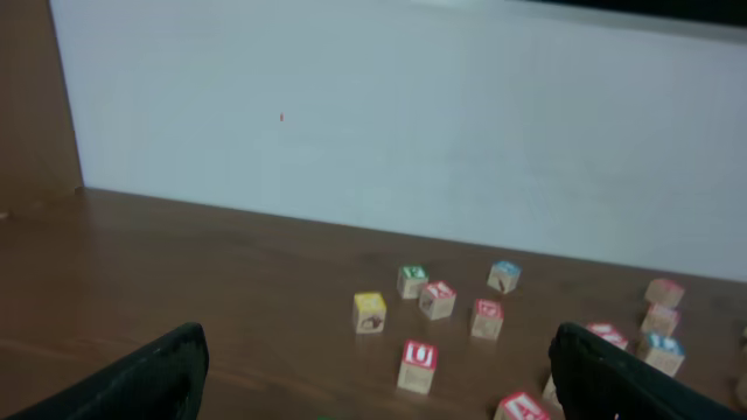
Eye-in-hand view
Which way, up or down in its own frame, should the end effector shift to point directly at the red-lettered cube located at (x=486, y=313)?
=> down
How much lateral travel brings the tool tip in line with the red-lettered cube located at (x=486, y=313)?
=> right by 12.2cm
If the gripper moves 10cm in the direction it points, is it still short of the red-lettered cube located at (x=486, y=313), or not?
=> yes
